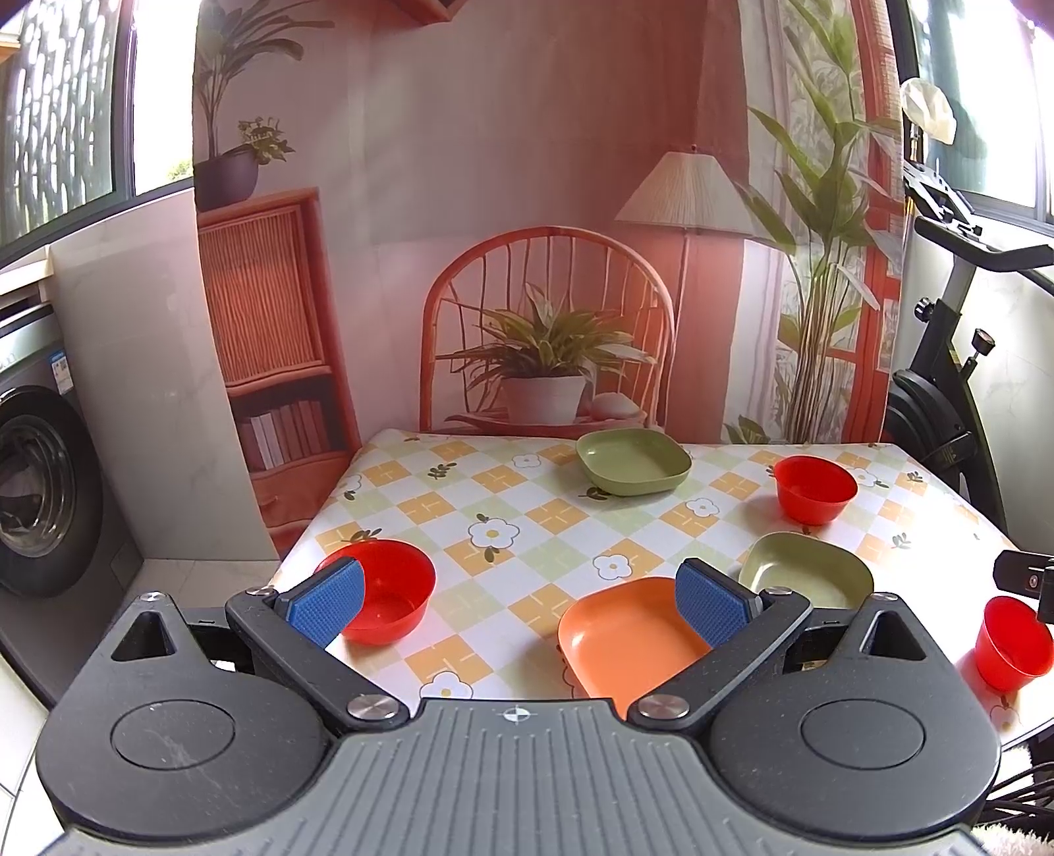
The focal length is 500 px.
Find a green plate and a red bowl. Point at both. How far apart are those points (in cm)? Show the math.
Green plate: at (627, 461), depth ≈ 69.6 cm
Red bowl: at (799, 477), depth ≈ 58.9 cm
Gap in the image plane ≈ 22.4 cm
Depth gap = 69.6 - 58.9 = 10.7 cm
Straight-line distance = √(gap in the image plane² + depth gap²) = √(22.4² + 10.7²) = 24.8 cm
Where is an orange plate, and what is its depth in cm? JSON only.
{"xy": [627, 640], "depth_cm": 40.9}
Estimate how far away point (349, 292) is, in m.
0.69
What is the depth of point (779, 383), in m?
0.83
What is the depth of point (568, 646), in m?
0.39
